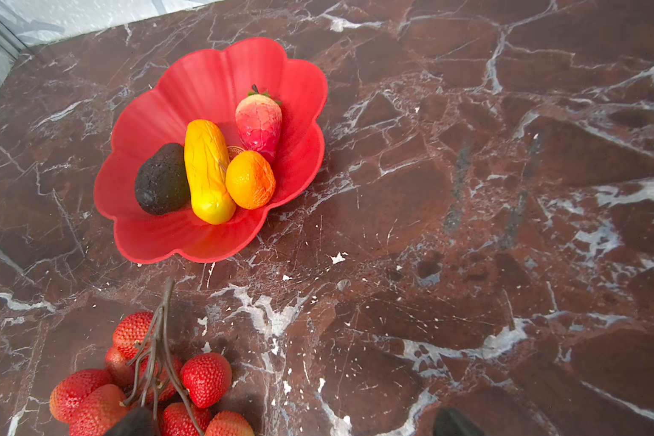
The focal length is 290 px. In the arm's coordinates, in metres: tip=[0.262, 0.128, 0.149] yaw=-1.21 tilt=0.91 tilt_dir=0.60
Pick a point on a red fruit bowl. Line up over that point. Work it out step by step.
Red fruit bowl: at (205, 83)
Spot straight below the gripper: (340, 401)
Error right in the image ≈ -0.132 m
Error up in the image ≈ 0.320 m
Image right, in the arm's axes = (cos(yaw), sin(yaw)) = (cos(-1.21), sin(-1.21)) = (0.353, -0.936)
Image up, in the arm's axes = (-sin(yaw), cos(yaw)) = (0.936, 0.353)
Move = error right × image right + error up × image up = -0.132 × (0.353, -0.936) + 0.320 × (0.936, 0.353) = (0.253, 0.237) m
Target = tip + move = (0.262, 0.128) + (0.253, 0.237) = (0.515, 0.365) m
Distance to move = √(0.253² + 0.237²) = 0.347 m
Lined up before moving (within 0.02 m)? 0.347 ≥ 0.02, so no
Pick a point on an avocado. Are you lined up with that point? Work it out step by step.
Avocado: at (162, 188)
Spot straight below the gripper: (340, 401)
Error right in the image ≈ -0.154 m
Error up in the image ≈ 0.177 m
Image right, in the arm's axes = (cos(yaw), sin(yaw)) = (cos(-1.21), sin(-1.21)) = (0.353, -0.936)
Image up, in the arm's axes = (-sin(yaw), cos(yaw)) = (0.936, 0.353)
Move = error right × image right + error up × image up = -0.154 × (0.353, -0.936) + 0.177 × (0.936, 0.353) = (0.111, 0.207) m
Target = tip + move = (0.262, 0.128) + (0.111, 0.207) = (0.373, 0.335) m
Distance to move = √(0.111² + 0.207²) = 0.235 m
Lined up (within 0.02 m)? 0.235 ≥ 0.02, so no
